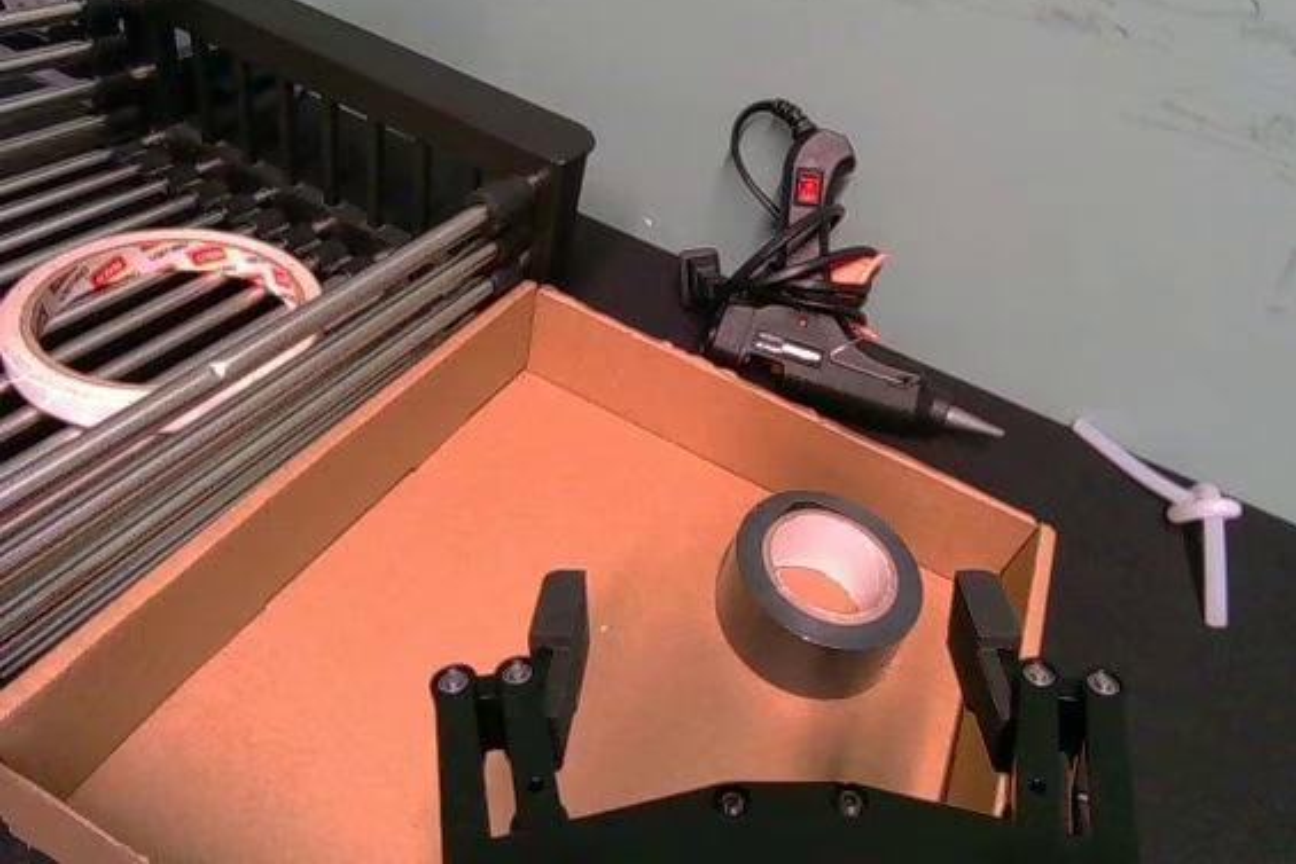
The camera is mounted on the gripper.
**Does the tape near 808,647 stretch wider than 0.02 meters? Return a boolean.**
true

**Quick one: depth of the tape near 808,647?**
Around 25.1 centimeters.

